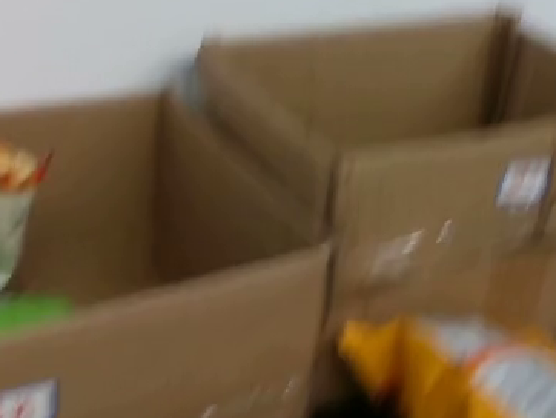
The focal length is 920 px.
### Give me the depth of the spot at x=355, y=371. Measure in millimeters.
Roughly 486 mm.

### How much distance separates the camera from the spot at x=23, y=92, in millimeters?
Roughly 567 mm.

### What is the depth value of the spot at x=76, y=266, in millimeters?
Roughly 606 mm.

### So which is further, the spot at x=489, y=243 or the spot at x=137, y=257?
The spot at x=137, y=257.

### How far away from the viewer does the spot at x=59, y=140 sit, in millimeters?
Roughly 562 mm.

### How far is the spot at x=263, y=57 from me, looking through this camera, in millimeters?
Roughly 585 mm.

